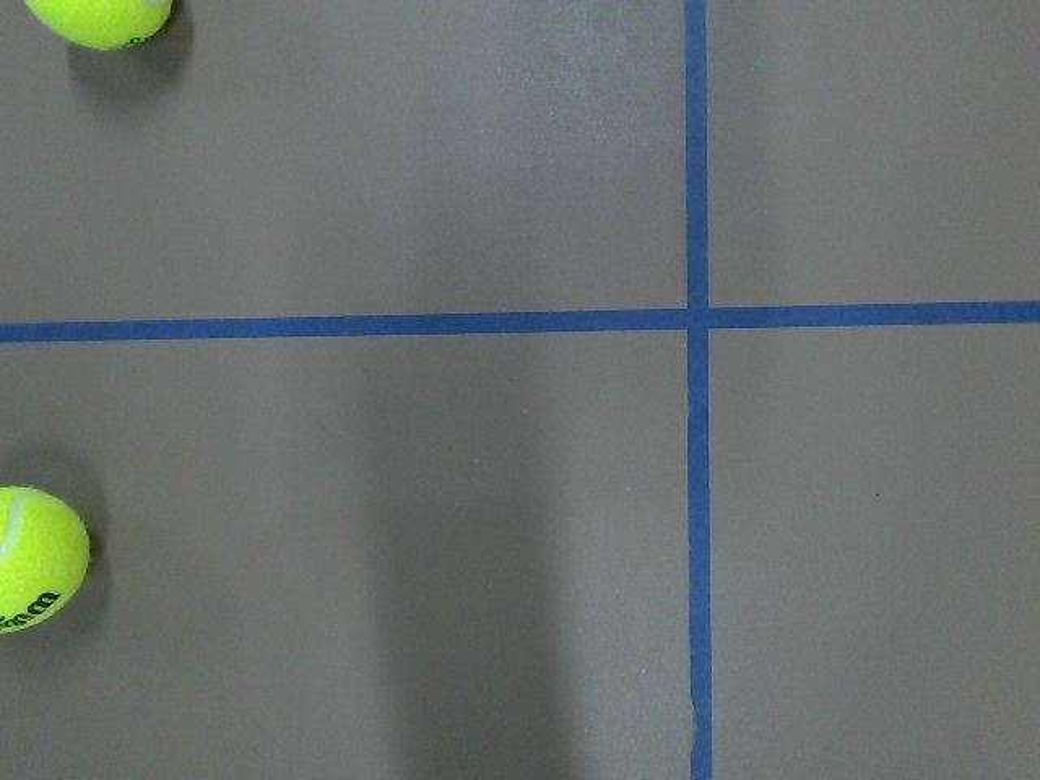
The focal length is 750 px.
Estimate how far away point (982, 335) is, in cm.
34.8
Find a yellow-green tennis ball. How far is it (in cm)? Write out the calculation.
Pixel: (44, 543)
Endpoints: (44, 493), (44, 619)
Size in pixels = 619 − 493 = 126 px
Real size ≈ 5.9 cm
Distance from the camera = focal length × real size ÷ size in pixels = 750 × 5.9 ÷ 126 = 35.1 cm
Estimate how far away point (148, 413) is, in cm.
39.0
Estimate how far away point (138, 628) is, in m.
0.39
